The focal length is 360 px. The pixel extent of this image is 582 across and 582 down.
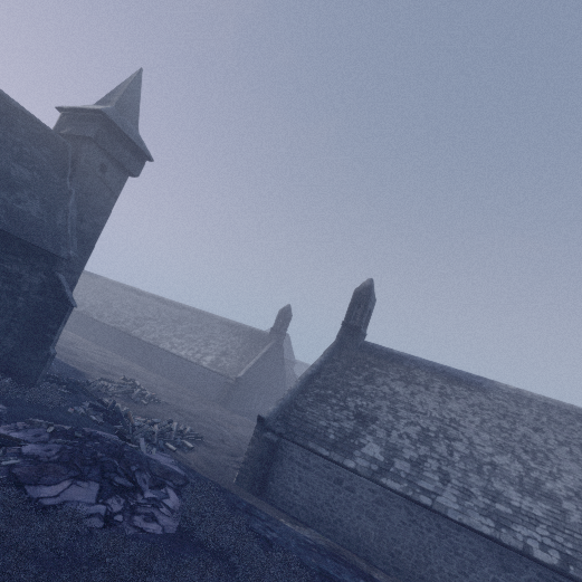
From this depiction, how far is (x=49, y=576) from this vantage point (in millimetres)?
6642

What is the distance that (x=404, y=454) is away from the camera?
15235mm

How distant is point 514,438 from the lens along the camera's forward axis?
16.2 meters

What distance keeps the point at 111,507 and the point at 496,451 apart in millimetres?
15165

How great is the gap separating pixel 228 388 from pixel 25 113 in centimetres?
2650

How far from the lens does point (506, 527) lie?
41.3 feet

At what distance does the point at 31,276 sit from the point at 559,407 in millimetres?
26821

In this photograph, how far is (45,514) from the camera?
26.4 feet

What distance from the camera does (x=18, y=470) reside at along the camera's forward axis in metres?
9.54

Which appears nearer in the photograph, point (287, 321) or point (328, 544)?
point (328, 544)

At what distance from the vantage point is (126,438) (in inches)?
563

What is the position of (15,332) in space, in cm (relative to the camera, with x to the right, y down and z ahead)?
(-1352, 208, 1673)

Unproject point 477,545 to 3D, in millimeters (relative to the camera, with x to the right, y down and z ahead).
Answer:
(6558, 9041, 12454)

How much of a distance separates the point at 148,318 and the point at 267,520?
123 ft

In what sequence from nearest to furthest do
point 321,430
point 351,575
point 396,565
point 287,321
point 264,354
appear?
point 351,575
point 396,565
point 321,430
point 264,354
point 287,321

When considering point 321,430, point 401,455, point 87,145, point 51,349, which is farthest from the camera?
point 87,145

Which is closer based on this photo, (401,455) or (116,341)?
(401,455)

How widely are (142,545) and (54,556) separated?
76.1 inches

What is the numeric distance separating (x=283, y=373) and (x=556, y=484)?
108 ft

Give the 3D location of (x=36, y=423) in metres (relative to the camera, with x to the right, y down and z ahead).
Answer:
(-9.83, 5.16, 13.02)

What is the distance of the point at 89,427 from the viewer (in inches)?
616

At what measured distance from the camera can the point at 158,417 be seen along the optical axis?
21831 millimetres

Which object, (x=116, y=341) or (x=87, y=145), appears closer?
(x=87, y=145)
